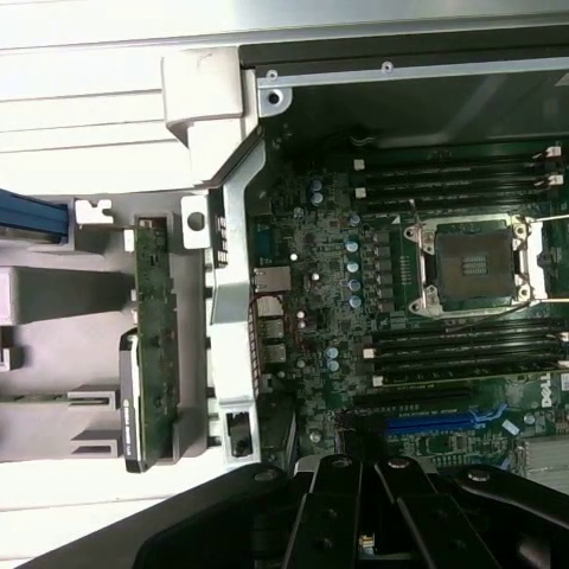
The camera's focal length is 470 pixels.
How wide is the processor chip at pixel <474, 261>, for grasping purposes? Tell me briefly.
I'd put it at 0.056 meters.
